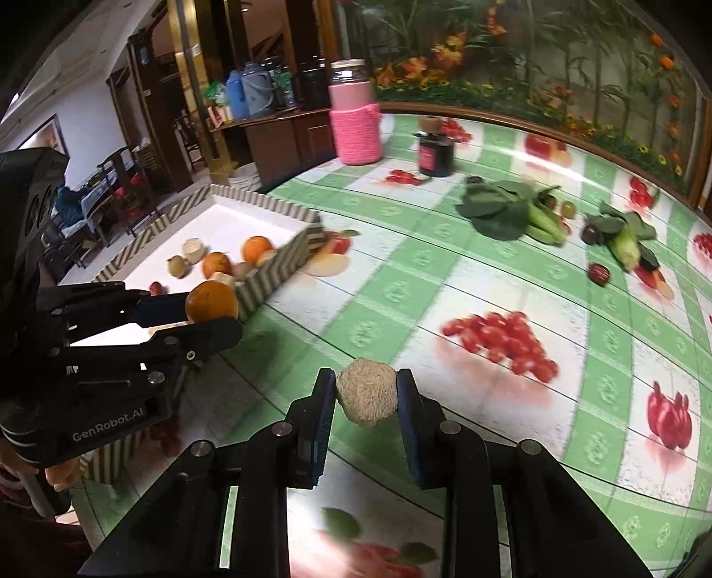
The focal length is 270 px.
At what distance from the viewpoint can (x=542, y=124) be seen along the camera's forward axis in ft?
2.472

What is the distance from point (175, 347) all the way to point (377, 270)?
0.583 feet

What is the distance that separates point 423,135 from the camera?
34.4 cm

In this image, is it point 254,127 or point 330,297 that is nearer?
point 330,297

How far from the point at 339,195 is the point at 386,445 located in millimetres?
308

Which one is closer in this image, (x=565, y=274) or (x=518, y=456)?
(x=518, y=456)

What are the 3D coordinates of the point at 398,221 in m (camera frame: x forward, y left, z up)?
(0.290, -0.038, 0.093)

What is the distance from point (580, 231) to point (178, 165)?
406.1 centimetres

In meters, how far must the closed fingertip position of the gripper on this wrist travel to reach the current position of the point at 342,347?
0.066

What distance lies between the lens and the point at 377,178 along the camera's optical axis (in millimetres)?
373

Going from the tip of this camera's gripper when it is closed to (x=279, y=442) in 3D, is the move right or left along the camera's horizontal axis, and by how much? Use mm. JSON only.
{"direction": "left", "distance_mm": 24}

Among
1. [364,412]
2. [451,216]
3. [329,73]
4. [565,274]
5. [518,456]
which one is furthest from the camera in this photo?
[329,73]

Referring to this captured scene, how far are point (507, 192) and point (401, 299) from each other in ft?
0.623

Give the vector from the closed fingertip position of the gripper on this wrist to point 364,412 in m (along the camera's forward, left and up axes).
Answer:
(-0.025, 0.001, -0.006)

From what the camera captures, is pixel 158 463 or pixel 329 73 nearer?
pixel 158 463

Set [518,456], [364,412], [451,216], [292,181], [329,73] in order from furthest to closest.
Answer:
1. [329,73]
2. [292,181]
3. [451,216]
4. [364,412]
5. [518,456]

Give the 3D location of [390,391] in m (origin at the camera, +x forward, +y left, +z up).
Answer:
(0.107, -0.011, -0.035)

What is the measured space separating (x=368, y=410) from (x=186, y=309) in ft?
0.385

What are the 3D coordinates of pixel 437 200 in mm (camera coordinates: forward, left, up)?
(315, -92, 131)

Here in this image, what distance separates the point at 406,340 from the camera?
0.627ft

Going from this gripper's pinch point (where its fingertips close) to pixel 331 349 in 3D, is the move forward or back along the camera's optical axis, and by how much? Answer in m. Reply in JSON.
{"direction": "forward", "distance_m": 0.064}

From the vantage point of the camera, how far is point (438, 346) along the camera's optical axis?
7.31 inches

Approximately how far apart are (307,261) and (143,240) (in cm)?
24.1

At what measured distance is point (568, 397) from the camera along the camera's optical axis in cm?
14.3

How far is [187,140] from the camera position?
309.5 centimetres

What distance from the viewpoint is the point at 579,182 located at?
0.317m

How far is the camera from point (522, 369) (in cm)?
16.4
